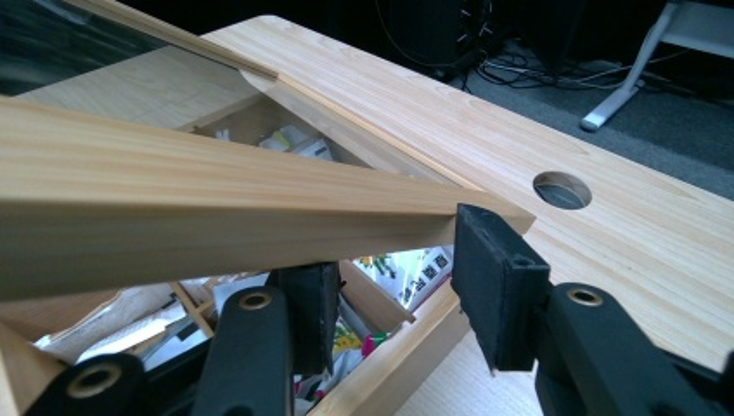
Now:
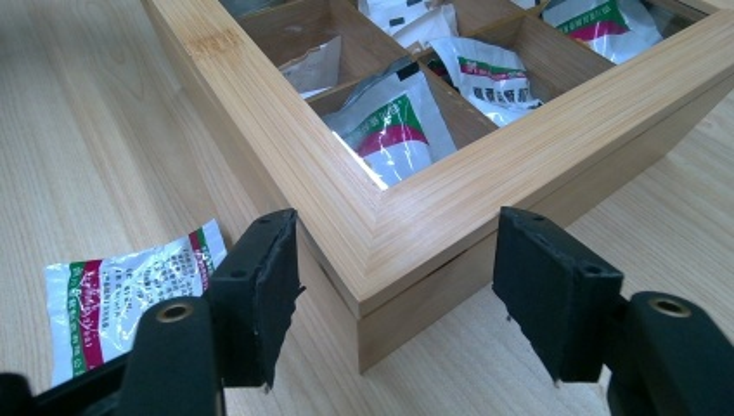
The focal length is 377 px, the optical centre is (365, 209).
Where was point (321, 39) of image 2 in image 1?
hidden
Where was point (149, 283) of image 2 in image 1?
out of view
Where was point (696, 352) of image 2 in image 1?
on the gripper
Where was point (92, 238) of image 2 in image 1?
out of view
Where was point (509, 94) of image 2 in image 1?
hidden
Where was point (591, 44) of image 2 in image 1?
hidden
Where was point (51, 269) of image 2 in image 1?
out of view
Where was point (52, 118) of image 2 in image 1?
out of view
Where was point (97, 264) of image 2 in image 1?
out of view
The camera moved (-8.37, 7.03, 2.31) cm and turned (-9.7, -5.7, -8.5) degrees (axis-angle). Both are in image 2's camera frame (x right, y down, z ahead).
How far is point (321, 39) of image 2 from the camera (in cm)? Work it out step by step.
In image 1: hidden, so can't triangulate
Depth ≈ 20.3 cm
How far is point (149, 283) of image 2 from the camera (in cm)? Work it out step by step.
In image 1: out of view, so can't triangulate
Depth ≈ 17.3 cm
